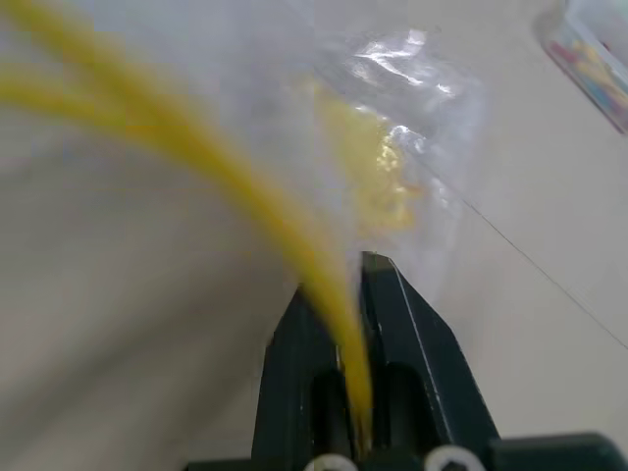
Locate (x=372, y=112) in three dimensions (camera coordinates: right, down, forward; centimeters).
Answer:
(2.3, -4.5, 14.1)

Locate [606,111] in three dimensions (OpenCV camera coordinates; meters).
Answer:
(0.242, -0.100, 0.310)

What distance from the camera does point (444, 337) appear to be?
0.218 ft

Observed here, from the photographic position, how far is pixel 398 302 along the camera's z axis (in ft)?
0.23

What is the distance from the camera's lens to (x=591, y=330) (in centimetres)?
19.2

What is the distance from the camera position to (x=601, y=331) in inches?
7.75

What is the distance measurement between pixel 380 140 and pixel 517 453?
0.11m

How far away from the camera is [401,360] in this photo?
0.06 meters

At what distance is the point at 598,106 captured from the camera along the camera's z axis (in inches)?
12.14

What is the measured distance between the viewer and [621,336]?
204 millimetres

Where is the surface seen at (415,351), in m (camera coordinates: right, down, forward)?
(0.017, 0.019, 0.063)

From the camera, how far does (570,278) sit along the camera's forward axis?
202 mm

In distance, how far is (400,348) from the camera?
63mm
